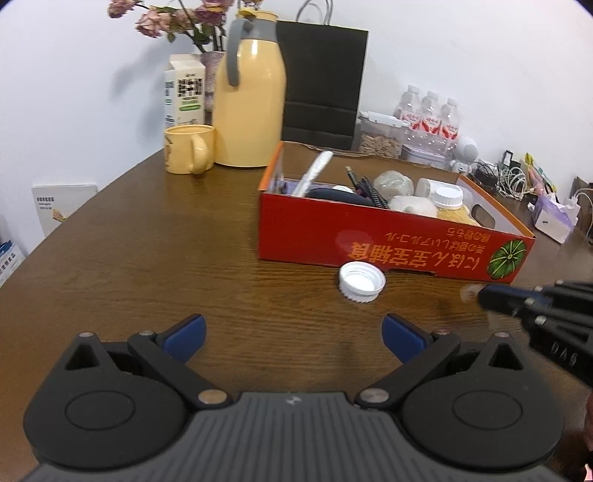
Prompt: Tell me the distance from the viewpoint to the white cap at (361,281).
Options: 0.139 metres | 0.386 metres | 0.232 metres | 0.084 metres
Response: 0.232 metres

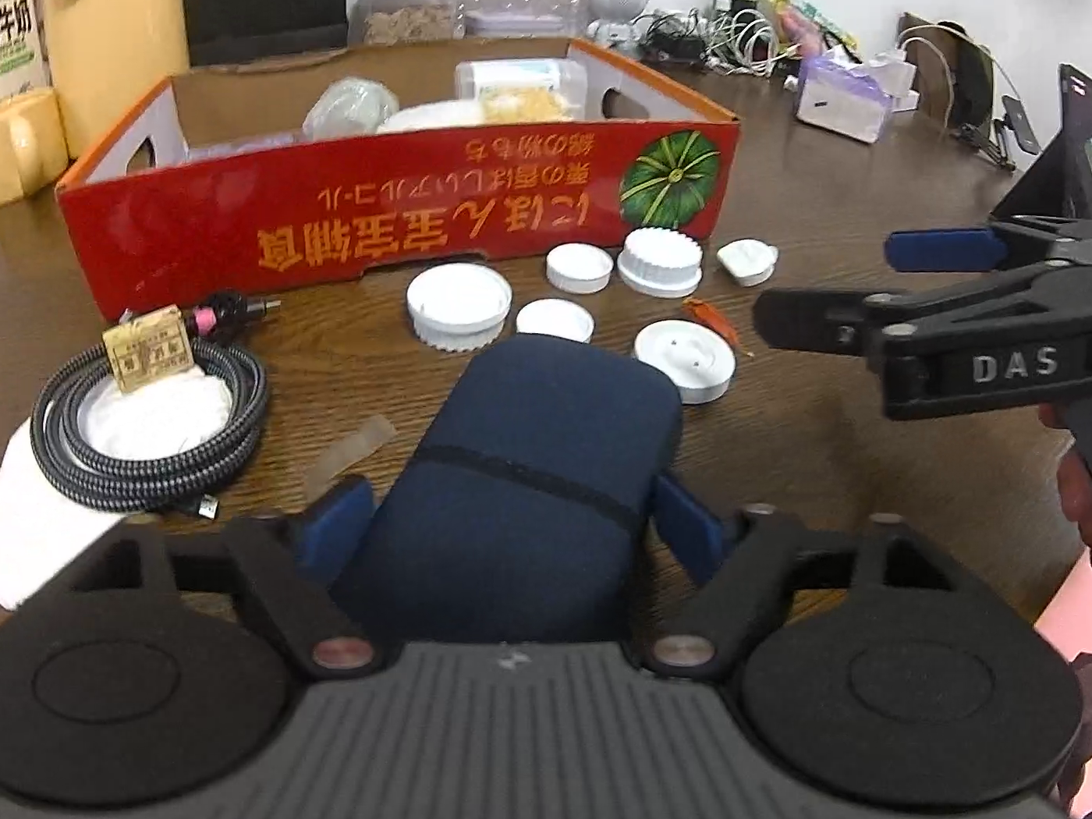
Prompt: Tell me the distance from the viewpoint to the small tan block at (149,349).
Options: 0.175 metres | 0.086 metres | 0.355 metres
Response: 0.175 metres

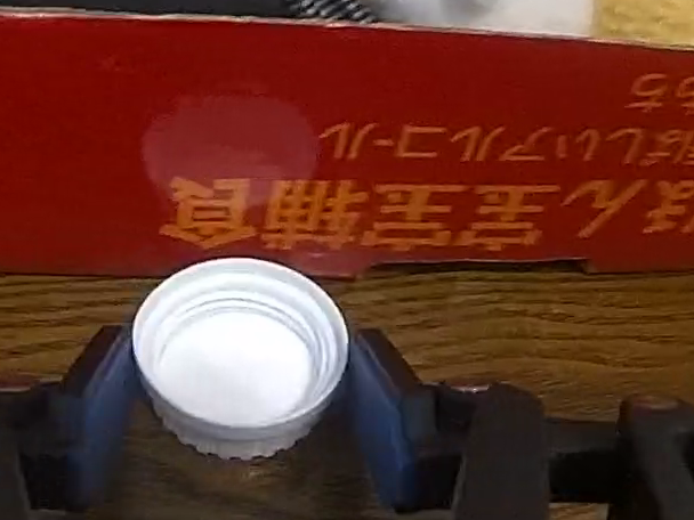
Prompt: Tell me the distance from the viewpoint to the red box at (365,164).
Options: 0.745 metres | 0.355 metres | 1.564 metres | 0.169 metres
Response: 0.169 metres

